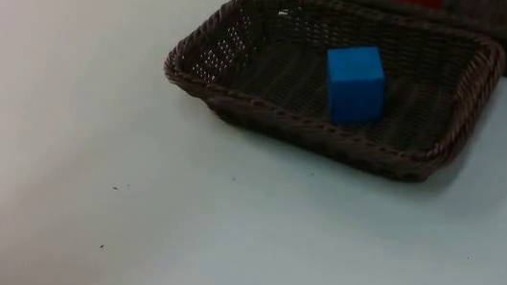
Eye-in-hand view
I'm about to grab the blue cube. How wide is it? Reply in plain English.
The true width of the blue cube is 5.2 centimeters.

depth of the blue cube
Reply in plain English.
The camera depth at the blue cube is 53.2 centimeters.

